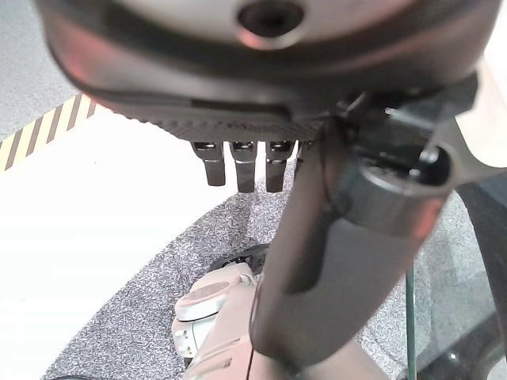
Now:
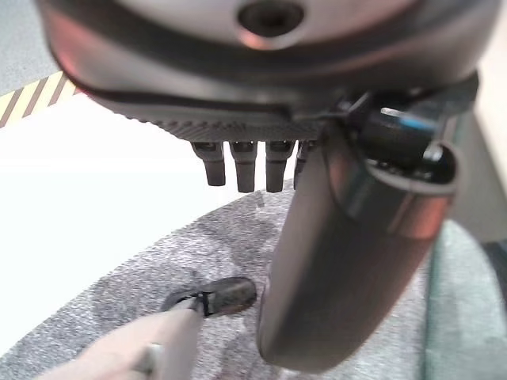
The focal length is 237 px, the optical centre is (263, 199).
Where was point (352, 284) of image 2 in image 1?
on the gripper
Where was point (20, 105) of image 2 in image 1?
[43, 132]
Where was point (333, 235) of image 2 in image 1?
on the gripper
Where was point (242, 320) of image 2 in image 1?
hidden
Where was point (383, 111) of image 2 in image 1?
on the gripper
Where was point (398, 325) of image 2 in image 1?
hidden
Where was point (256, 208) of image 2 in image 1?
hidden
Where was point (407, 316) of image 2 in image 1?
hidden
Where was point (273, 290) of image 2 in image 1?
on the gripper
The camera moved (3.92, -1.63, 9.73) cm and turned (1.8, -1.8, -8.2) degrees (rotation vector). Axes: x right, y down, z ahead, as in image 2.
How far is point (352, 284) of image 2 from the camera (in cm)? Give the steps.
Match in image 1: it moves with the camera, so can't triangulate
Depth ≈ 5.0 cm
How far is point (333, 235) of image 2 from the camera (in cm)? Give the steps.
Match in image 1: it moves with the camera, so can't triangulate
Depth ≈ 4.6 cm
